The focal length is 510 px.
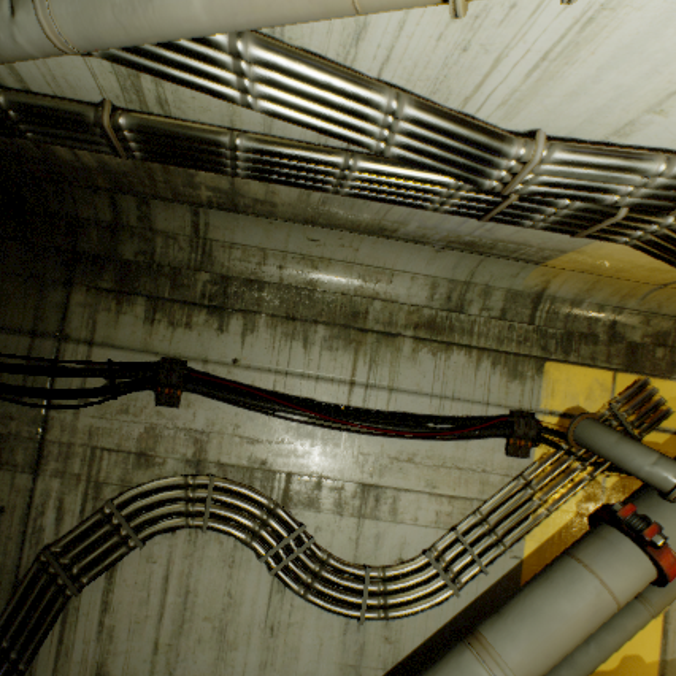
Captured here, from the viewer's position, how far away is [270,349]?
426cm

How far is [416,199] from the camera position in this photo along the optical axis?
303 centimetres

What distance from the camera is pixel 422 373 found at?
4.49m

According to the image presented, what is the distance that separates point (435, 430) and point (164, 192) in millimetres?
2885

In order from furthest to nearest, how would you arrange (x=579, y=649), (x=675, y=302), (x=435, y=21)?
(x=675, y=302), (x=579, y=649), (x=435, y=21)

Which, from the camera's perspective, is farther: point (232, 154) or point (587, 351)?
point (587, 351)

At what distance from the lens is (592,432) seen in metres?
4.26

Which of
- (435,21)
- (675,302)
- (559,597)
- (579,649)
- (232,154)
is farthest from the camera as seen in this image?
(675,302)

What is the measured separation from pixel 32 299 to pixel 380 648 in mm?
4072

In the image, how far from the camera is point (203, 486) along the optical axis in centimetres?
397

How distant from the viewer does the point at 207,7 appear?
1470mm

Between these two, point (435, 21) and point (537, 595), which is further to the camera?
point (537, 595)

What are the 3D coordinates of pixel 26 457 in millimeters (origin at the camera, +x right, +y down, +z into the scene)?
(-2521, 968, 3800)

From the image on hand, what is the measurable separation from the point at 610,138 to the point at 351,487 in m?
3.02

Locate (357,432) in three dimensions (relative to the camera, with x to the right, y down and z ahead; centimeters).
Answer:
(14, 80, 427)

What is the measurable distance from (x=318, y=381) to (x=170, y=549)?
6.01ft

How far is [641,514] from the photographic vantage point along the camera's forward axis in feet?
13.2

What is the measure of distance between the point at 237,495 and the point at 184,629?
113cm

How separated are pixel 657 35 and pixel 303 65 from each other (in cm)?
117

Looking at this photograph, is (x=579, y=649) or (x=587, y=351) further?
(x=587, y=351)

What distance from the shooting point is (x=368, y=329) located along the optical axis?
4437 mm

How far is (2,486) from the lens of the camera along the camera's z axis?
3744 mm

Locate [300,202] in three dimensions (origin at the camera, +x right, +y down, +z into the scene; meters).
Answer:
(-0.28, -0.94, 3.57)
